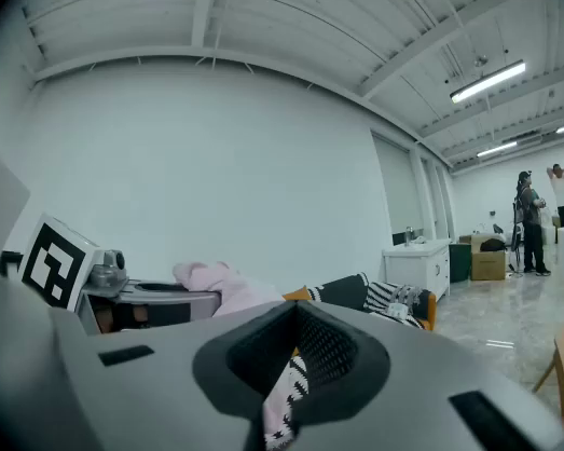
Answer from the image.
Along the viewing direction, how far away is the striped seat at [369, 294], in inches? About 48.5 in.
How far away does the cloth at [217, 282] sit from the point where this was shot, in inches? About 7.3 in.
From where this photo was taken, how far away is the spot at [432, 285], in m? About 1.163 m.
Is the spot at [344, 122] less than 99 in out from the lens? Yes.
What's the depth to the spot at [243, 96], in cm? About 120.5 cm.
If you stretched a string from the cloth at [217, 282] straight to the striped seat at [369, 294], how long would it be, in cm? About 142.8 cm.
